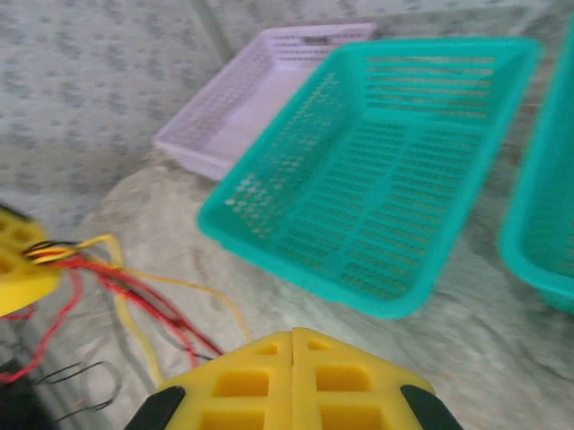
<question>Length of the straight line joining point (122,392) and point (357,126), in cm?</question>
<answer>47.9 centimetres.</answer>
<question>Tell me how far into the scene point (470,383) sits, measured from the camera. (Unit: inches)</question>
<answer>11.6 inches.</answer>
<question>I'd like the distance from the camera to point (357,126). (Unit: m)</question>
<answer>0.538 metres.</answer>
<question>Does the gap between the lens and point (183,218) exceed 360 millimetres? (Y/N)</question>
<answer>Y.</answer>
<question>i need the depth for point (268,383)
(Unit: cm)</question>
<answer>7.0 centimetres.</answer>
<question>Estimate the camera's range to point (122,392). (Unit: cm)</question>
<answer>41.5 centimetres.</answer>
